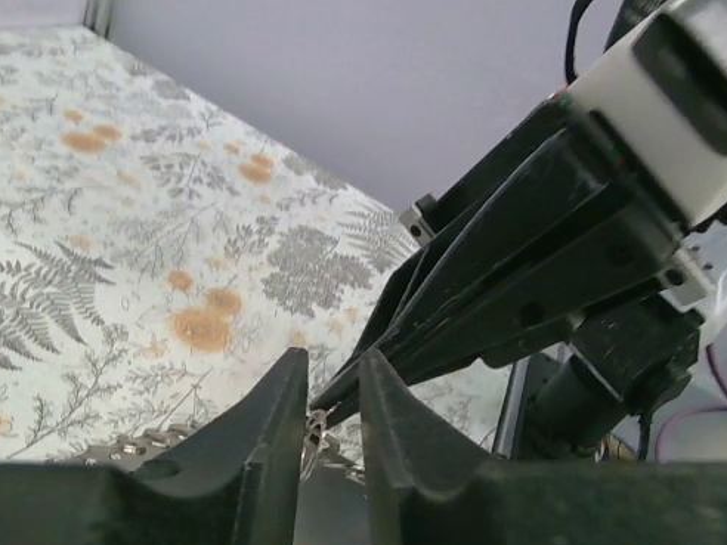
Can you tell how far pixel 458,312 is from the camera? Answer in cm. 19.1
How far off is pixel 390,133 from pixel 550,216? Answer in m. 0.605
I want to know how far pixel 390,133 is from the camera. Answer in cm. 75.7
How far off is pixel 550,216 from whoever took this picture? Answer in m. 0.175
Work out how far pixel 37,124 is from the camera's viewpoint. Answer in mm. 541
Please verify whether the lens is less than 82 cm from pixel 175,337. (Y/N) Y.
